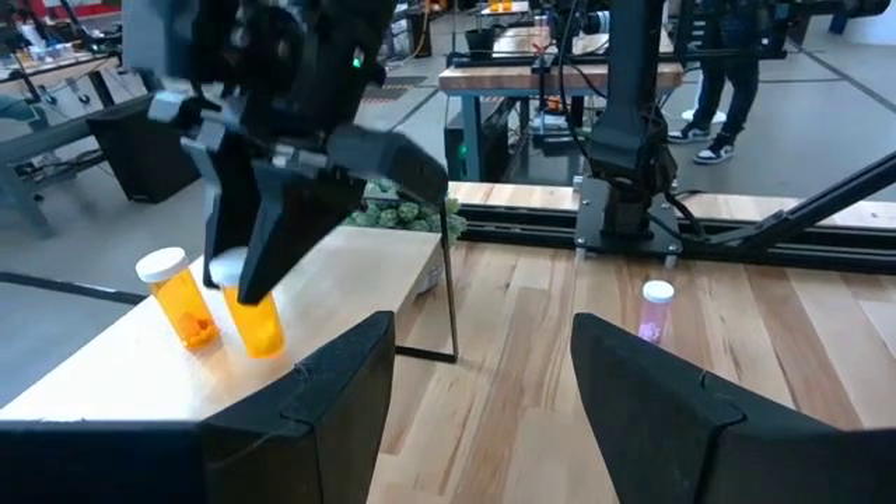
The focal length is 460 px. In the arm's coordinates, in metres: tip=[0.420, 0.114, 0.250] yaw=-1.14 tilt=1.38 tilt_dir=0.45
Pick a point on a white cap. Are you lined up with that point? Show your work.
White cap: pixel (165, 261)
Spot straight below the gripper: below the picture
Gap right in the picture: about -0.185 m
Gap up in the picture: about 0.142 m
Picture right, in the arm's axes = (cos(yaw), sin(yaw)) = (cos(-1.14), sin(-1.14)) = (0.418, -0.909)
Picture up, in the arm's axes = (-sin(yaw), cos(yaw)) = (0.909, 0.418)
Move = gap right * picture right + gap up * picture up = -0.185 * (0.418, -0.909) + 0.142 * (0.909, 0.418) = (0.052, 0.228) m
Target = tip + move = (0.420, 0.114) + (0.052, 0.228) = (0.472, 0.342) m
Length of the move = sqrt(0.052^2 + 0.228^2) = 0.234 m
Lined up (within 0.02 m)? 0.234 >= 0.02, so no
